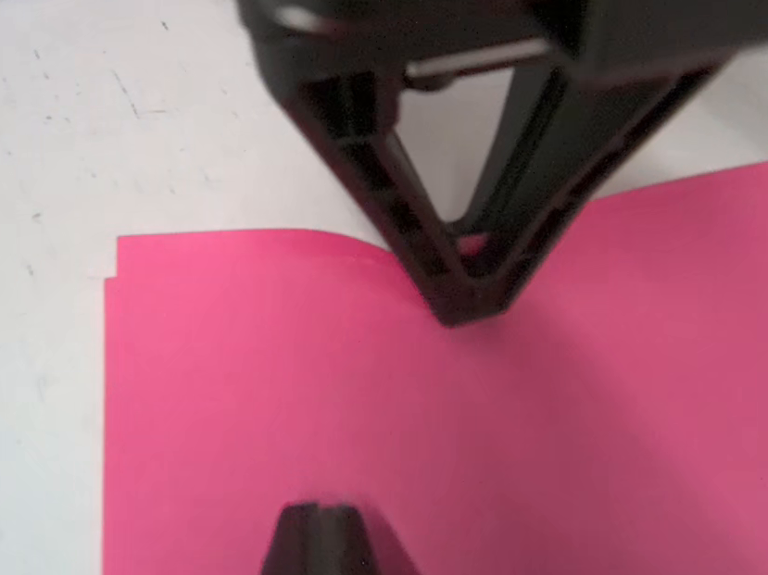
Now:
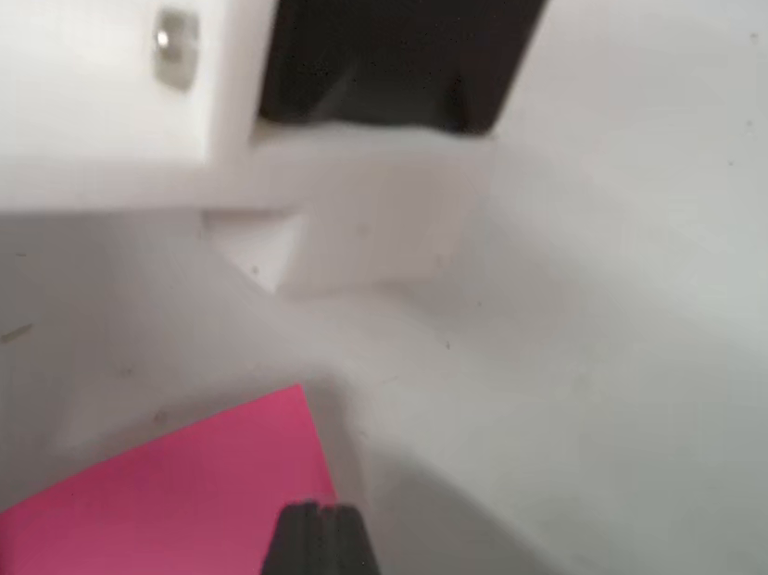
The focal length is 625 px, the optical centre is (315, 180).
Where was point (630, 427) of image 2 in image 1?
out of view
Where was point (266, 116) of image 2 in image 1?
moved
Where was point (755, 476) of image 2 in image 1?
out of view
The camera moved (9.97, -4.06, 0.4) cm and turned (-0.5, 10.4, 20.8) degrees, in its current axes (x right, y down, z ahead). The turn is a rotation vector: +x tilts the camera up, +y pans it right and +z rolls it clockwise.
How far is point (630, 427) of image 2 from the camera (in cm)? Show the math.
In image 1: out of view, so can't triangulate
Estimated depth ≈ 14.3 cm
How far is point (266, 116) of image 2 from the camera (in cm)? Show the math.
In image 1: it moved, so can't triangulate
Estimated depth ≈ 6.0 cm
